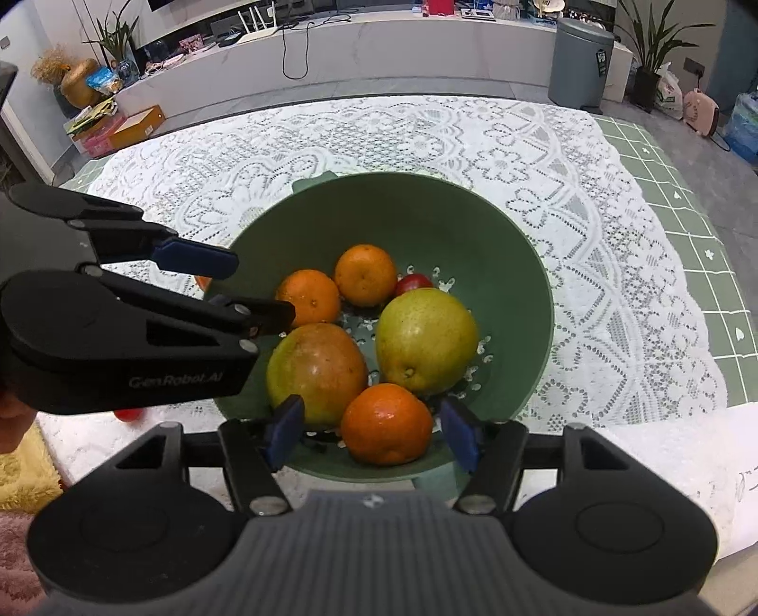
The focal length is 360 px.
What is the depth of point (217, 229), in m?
0.346
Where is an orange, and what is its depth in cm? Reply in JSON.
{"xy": [385, 426], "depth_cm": 16.5}
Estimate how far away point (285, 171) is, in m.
0.382
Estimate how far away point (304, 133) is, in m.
0.425
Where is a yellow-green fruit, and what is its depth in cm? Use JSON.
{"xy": [427, 334], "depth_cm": 18.8}
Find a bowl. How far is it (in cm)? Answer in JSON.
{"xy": [438, 230], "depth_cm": 24.5}
